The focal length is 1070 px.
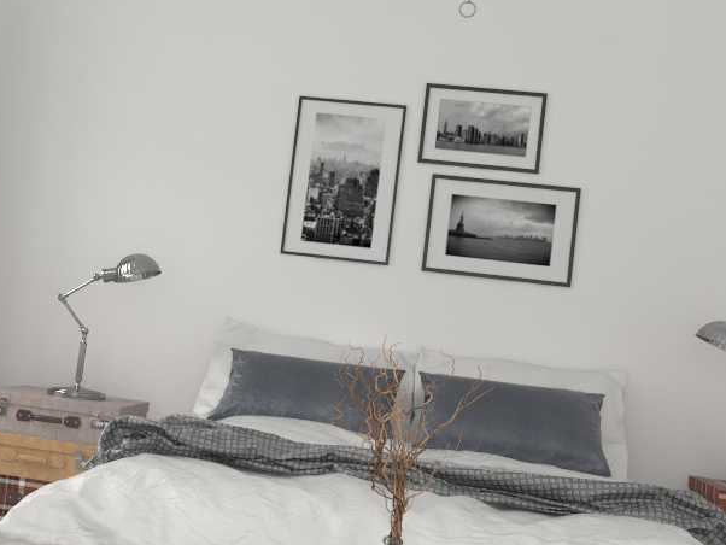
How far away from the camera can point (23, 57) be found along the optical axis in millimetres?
5549

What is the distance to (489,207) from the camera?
5.35 m

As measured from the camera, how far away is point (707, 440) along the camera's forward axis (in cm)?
521

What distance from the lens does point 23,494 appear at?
15.3 ft

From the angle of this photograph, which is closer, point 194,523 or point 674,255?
point 194,523

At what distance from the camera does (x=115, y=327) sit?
541 centimetres

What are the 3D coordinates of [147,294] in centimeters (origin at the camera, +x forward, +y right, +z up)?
(541, -110, -11)

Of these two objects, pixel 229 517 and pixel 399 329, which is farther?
pixel 399 329

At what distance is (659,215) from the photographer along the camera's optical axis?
531cm

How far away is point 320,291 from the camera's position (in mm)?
5370

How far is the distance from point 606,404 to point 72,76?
10.3 ft

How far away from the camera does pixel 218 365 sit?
503cm

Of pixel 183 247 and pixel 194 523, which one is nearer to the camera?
pixel 194 523

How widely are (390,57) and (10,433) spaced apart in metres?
2.61

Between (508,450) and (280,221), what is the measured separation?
166cm

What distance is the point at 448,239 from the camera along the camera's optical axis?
5344mm

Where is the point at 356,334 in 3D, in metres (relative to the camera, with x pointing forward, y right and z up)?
(5.34, -0.04, -0.31)

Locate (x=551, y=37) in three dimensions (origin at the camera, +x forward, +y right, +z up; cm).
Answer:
(540, 93, 116)

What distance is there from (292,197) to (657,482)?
2.23 meters

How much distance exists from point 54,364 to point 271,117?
170 cm

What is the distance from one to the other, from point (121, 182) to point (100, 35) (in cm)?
80

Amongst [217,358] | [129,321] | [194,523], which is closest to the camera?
[194,523]

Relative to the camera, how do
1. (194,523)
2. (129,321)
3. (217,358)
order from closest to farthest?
1. (194,523)
2. (217,358)
3. (129,321)
